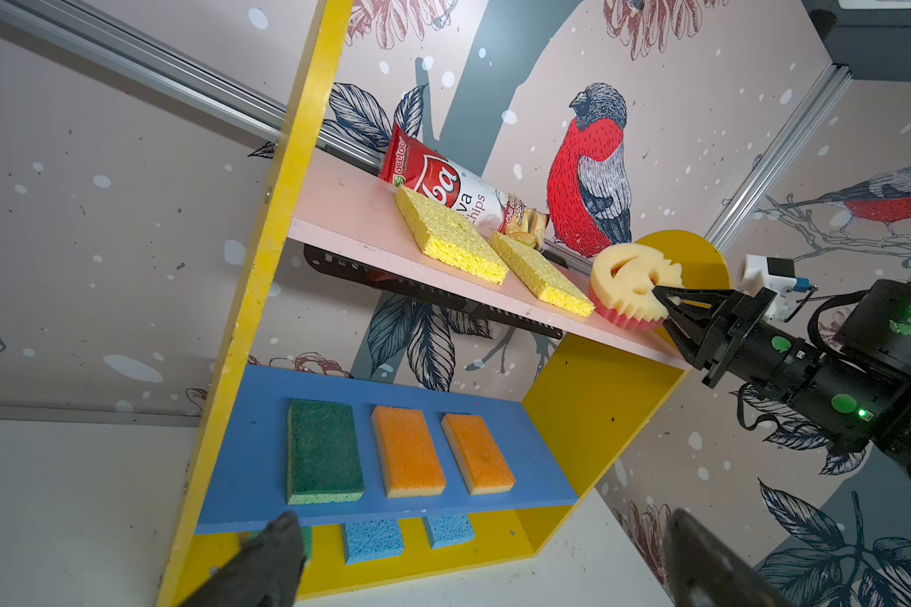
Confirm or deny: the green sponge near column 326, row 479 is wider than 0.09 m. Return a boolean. False
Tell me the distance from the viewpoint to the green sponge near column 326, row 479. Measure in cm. 37.0 cm.
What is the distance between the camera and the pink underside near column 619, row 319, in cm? 41.9 cm.
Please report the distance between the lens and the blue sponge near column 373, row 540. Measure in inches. 19.1 in.
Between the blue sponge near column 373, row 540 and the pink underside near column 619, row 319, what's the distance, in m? 0.413 m.
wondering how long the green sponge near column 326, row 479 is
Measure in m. 0.114 m.
